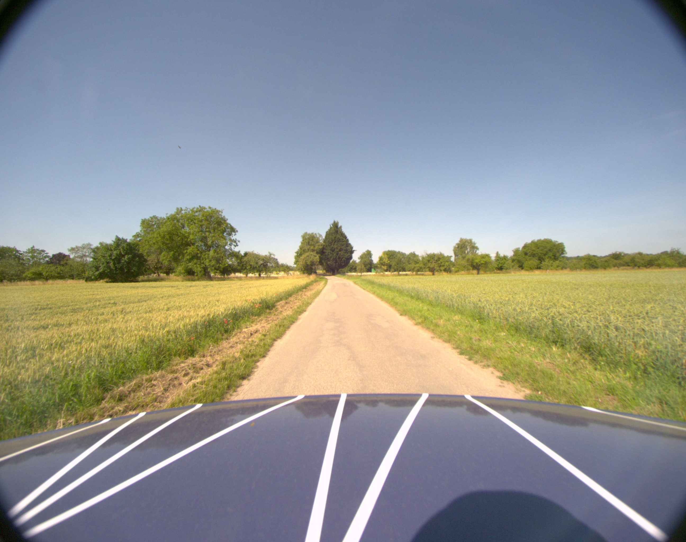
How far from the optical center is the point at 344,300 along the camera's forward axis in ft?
47.6

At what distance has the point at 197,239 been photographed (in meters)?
43.3

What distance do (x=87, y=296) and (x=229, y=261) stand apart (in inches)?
1322

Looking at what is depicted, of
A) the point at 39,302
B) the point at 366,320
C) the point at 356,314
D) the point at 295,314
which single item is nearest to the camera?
the point at 366,320

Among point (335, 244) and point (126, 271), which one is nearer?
point (126, 271)

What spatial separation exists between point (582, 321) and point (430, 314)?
4092mm

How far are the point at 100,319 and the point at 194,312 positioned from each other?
3279 millimetres

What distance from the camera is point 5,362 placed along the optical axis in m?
4.03

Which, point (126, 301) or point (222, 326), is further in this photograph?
point (126, 301)

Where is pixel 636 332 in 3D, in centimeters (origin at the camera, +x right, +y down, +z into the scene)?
(528, 106, 435)

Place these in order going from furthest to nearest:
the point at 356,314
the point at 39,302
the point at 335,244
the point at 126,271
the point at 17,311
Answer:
the point at 335,244, the point at 126,271, the point at 39,302, the point at 17,311, the point at 356,314

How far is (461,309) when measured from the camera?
26.6 ft

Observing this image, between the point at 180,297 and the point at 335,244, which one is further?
the point at 335,244

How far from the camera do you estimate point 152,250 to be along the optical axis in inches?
2047

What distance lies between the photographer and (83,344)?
475 cm

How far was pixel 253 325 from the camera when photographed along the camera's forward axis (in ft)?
24.8

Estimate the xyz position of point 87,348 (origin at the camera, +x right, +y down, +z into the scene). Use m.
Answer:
(-4.71, 1.36, 4.42)

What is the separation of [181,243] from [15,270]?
32424 mm

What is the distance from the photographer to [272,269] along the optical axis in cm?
4756

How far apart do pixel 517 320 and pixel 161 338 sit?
8.35m

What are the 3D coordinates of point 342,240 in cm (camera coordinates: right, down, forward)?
(-55, -1111, 7979)

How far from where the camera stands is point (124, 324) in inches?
287

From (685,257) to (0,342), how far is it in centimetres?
13076
